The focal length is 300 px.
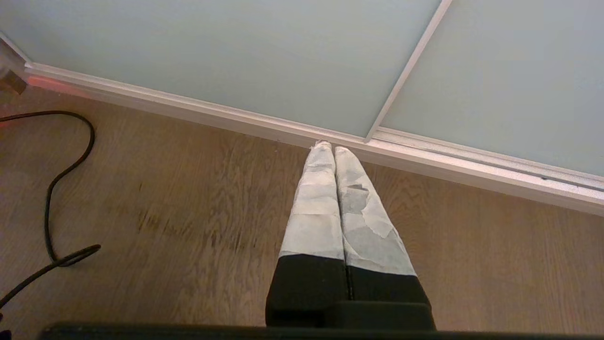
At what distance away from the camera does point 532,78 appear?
0.479 meters

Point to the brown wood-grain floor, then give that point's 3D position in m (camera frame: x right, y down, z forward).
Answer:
[188, 202], at (-0.276, 0.075, 0.728)

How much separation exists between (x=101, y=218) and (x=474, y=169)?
89.5 cm

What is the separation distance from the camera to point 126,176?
736 mm

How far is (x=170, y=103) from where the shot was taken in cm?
75.8

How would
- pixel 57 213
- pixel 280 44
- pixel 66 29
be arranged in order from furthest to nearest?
pixel 57 213
pixel 66 29
pixel 280 44

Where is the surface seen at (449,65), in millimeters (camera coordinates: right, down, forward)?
(235, -170, 487)

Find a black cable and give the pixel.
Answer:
(52, 188)

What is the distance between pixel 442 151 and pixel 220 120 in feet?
1.819

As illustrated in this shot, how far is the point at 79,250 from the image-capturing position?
0.665m

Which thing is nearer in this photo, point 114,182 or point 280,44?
point 280,44

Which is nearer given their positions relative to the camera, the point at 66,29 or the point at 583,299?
the point at 66,29

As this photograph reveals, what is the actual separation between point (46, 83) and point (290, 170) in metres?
0.676

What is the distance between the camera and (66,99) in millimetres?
794

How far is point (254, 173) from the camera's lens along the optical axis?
773mm

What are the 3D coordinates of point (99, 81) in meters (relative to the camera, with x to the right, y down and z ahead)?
(-0.507, -0.224, 0.749)

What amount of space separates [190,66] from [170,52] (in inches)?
1.75

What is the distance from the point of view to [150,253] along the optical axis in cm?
67.7

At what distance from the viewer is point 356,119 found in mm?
675
